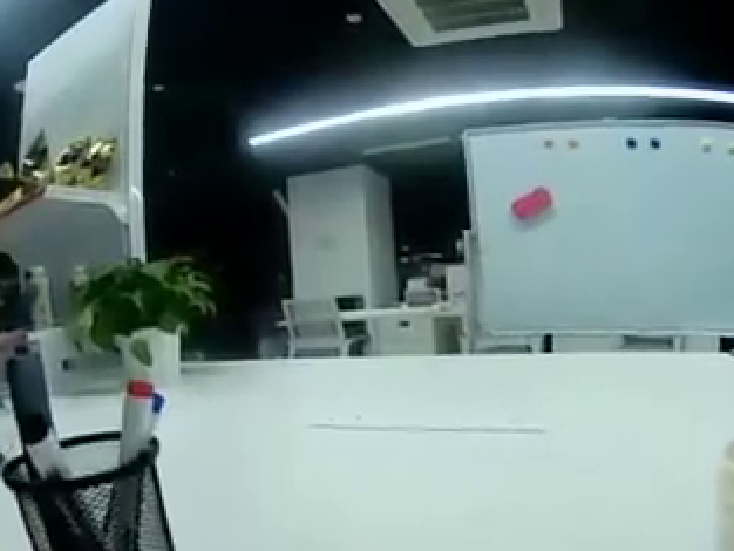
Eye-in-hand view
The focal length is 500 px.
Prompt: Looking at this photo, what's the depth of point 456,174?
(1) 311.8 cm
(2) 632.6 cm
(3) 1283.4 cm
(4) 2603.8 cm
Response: 2

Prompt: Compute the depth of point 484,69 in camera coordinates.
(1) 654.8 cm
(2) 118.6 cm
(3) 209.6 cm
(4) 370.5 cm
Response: 4

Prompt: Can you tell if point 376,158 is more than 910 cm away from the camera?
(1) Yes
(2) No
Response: 2

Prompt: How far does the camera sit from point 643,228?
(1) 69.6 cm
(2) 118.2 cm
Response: 2

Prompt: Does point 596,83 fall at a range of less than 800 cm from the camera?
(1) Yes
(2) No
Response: 1

